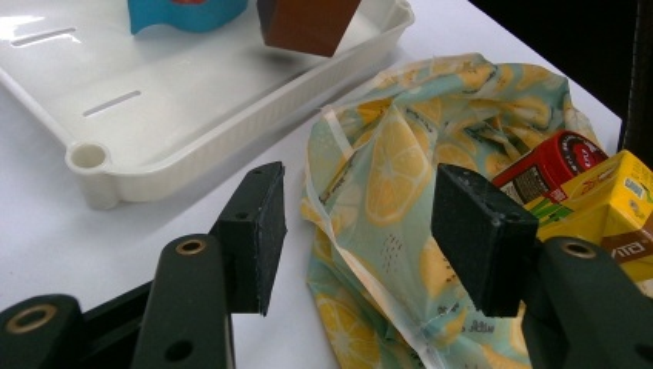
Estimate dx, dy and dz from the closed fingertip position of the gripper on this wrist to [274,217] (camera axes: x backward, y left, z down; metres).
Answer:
(0.022, 0.024, 0.002)

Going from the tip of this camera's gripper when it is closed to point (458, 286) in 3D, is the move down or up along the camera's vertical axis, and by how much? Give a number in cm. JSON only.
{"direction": "down", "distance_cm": 3.3}

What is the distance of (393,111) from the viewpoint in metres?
0.151

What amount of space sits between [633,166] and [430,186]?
12.4 centimetres

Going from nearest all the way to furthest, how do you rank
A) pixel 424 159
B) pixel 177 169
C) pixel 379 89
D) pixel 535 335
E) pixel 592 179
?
pixel 535 335 → pixel 424 159 → pixel 177 169 → pixel 592 179 → pixel 379 89

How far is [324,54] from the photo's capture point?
0.815 feet

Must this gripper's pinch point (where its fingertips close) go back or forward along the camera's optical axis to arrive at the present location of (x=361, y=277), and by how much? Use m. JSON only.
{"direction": "forward", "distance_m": 0.037}

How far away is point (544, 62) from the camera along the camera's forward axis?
0.479 m

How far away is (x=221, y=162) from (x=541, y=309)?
181mm

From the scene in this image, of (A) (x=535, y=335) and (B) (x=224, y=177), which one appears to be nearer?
(A) (x=535, y=335)

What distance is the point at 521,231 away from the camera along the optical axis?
0.229ft

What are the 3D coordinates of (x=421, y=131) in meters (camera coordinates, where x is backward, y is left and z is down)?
(-0.196, -0.057, -0.031)

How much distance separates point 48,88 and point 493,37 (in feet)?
1.632

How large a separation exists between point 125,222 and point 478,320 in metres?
0.171

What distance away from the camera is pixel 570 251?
0.065 m

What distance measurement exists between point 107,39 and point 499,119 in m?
0.325

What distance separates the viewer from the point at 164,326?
0.052 meters

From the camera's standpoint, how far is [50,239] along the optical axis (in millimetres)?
155

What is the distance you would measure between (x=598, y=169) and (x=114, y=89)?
0.291 meters

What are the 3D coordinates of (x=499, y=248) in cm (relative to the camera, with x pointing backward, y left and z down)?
(-7.1, -3.7, 1.4)

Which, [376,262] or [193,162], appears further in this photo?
[193,162]

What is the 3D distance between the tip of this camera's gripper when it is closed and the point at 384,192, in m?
0.042

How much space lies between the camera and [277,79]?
26.3 cm

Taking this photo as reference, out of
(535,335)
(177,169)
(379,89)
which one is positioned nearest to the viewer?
(535,335)

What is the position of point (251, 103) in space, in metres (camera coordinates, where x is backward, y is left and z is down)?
(-0.240, 0.052, -0.058)

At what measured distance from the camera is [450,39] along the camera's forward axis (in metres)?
0.410

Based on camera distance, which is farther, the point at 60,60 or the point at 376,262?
the point at 60,60
